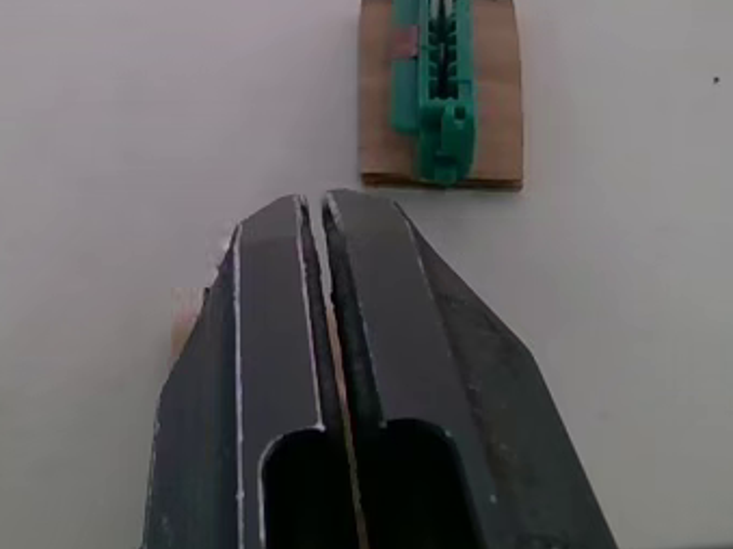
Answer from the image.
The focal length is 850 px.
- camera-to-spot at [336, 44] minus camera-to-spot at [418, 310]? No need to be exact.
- 3 inches.
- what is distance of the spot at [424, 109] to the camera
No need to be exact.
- 5 inches.
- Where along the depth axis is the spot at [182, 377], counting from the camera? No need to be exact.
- 3 inches.
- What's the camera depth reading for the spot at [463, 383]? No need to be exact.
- 3 inches.
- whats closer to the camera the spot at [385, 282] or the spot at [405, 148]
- The spot at [385, 282].
